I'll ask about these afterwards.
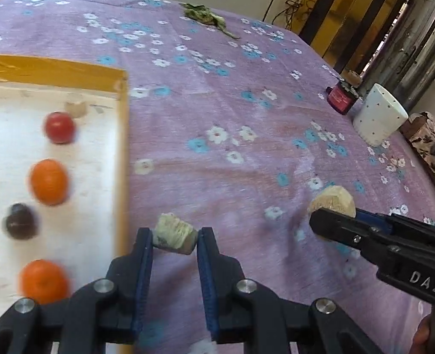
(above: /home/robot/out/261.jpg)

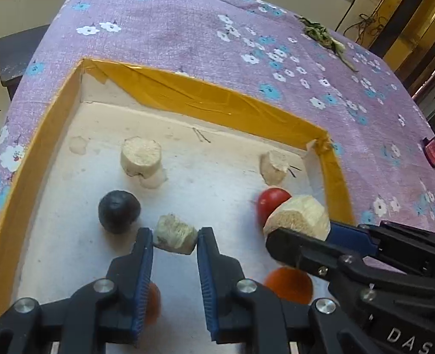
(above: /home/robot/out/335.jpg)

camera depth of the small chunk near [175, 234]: 110mm
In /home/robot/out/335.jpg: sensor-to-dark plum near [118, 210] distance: 139mm
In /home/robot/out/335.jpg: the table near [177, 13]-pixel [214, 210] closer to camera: pixel [214, 210]
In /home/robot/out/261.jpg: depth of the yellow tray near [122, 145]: 208mm
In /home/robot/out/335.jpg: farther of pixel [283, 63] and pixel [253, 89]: pixel [283, 63]
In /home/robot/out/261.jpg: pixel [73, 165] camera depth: 209mm
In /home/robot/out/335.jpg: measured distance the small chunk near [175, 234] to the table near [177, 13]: 335mm
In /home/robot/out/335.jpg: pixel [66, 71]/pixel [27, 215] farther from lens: pixel [66, 71]
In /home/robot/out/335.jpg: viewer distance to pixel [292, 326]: 69mm
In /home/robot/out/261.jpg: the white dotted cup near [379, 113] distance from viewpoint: 436mm
